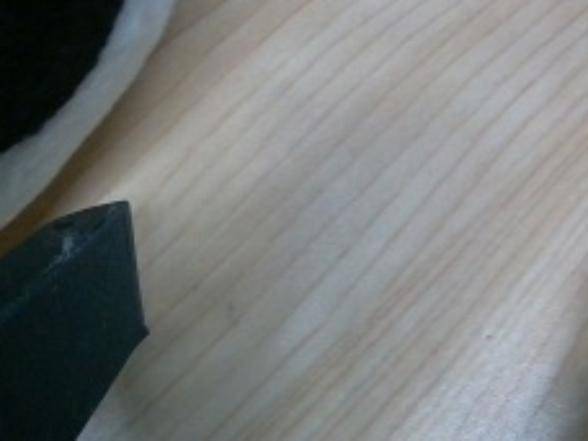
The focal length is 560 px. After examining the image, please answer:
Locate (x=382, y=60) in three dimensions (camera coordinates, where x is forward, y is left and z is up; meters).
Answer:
(0.120, -0.020, 0.035)

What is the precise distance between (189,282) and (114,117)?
1.60 inches

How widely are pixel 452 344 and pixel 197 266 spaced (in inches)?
1.86

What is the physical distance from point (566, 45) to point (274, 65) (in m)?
0.065

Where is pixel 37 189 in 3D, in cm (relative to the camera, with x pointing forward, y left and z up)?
(8.2, 3.6, 0.4)

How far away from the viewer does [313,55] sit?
122 millimetres

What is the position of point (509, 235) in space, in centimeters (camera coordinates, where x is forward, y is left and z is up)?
(10.1, -4.0, -0.3)

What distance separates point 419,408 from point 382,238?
31 mm

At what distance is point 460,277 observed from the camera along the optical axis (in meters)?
0.099

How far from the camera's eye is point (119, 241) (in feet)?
0.272

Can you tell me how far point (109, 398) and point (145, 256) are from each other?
0.025 m

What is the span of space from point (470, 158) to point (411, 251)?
0.024 metres

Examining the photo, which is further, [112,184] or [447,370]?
[112,184]

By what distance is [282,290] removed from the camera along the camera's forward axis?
0.101 m

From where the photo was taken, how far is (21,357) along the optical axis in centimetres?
6.4

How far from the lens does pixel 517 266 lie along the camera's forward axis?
99 millimetres

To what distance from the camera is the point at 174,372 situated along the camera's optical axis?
96mm

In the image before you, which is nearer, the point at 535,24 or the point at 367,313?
the point at 367,313

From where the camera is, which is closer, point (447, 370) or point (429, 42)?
point (447, 370)

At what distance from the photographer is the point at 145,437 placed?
0.303ft

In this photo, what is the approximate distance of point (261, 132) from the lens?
0.115 meters
